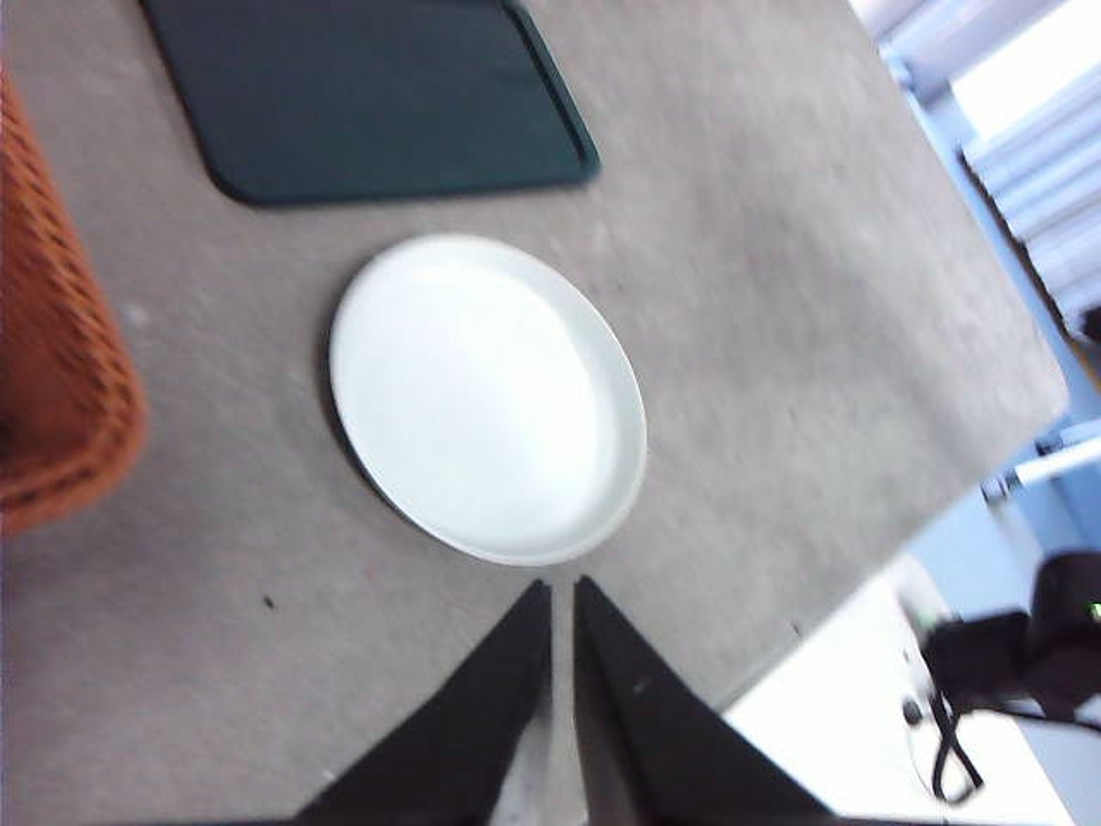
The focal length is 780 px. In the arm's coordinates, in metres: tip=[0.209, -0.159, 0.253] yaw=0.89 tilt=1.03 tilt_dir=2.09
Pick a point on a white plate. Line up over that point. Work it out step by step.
White plate: at (487, 396)
Spot straight below the gripper: (243, 781)
Error right in the picture: about 0.083 m
Error up in the picture: about 0.192 m
Picture right, in the arm's axes = (cos(yaw), sin(yaw)) = (cos(0.89), sin(0.89)) = (0.629, 0.777)
Picture up, in the arm's axes = (-sin(yaw), cos(yaw)) = (-0.777, 0.629)
Move = error right * picture right + error up * picture up = 0.083 * (0.629, 0.777) + 0.192 * (-0.777, 0.629) = (-0.097, 0.185) m
Goal = tip + move = (0.209, -0.159) + (-0.097, 0.185) = (0.112, 0.026) m
Distance to move = sqrt((-0.097)^2 + 0.185^2) = 0.209 m
Lined up before moving (within 0.02 m)? 0.209 >= 0.02, so no
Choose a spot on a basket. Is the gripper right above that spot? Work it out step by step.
Basket: at (71, 391)
Spot straight below the gripper: (243, 781)
Error right in the picture: about -0.091 m
Error up in the picture: about 0.105 m
Picture right, in the arm's axes = (cos(yaw), sin(yaw)) = (cos(0.89), sin(0.89)) = (0.629, 0.777)
Picture up, in the arm's axes = (-sin(yaw), cos(yaw)) = (-0.777, 0.629)
Move = error right * picture right + error up * picture up = -0.091 * (0.629, 0.777) + 0.105 * (-0.777, 0.629) = (-0.139, -0.005) m
Goal = tip + move = (0.209, -0.159) + (-0.139, -0.005) = (0.070, -0.164) m
Distance to move = sqrt((-0.139)^2 + (-0.005)^2) = 0.139 m
Lined up (within 0.02 m)? 0.139 >= 0.02, so no
